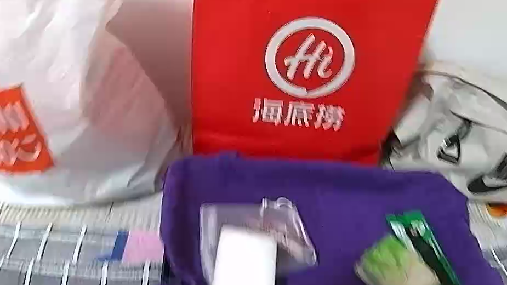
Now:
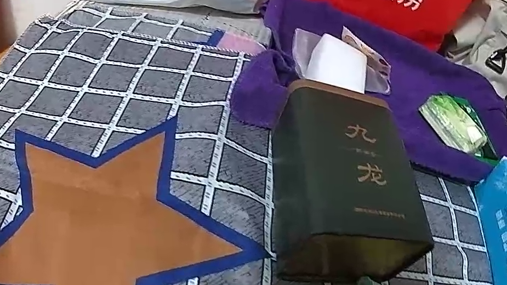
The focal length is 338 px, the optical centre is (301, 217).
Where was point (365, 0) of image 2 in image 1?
[277, 134]
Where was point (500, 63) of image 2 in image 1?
[455, 151]
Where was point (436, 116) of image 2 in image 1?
[374, 277]
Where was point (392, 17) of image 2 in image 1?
[314, 143]
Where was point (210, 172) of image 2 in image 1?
out of view
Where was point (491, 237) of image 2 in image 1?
out of view
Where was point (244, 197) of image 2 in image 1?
out of view
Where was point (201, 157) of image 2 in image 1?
out of view
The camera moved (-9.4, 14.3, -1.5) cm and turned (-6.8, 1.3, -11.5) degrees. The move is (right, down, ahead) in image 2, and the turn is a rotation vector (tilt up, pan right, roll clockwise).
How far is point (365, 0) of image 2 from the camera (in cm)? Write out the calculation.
Match in image 1: (277, 134)
Lens distortion: too large to triangulate
Estimated depth ≈ 36.3 cm
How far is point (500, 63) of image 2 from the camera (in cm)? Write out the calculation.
Match in image 1: (455, 151)
Lens distortion: too large to triangulate
Estimated depth ≈ 41.2 cm
